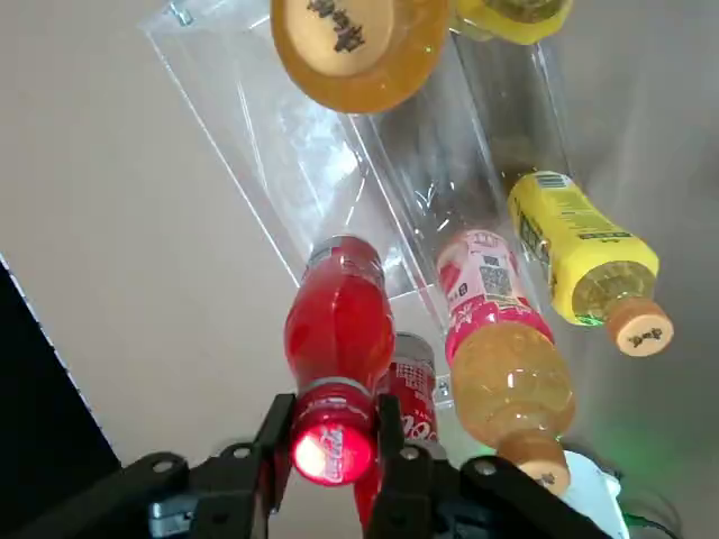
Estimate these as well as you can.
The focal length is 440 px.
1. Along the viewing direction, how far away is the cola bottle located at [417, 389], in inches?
11.3 in
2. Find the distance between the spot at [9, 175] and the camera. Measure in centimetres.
47.4 cm
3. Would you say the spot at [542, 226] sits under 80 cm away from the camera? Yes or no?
yes
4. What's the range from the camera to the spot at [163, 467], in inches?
4.0 in
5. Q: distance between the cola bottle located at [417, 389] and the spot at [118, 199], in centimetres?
39.1 cm
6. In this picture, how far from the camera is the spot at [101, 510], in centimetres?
8.7 cm
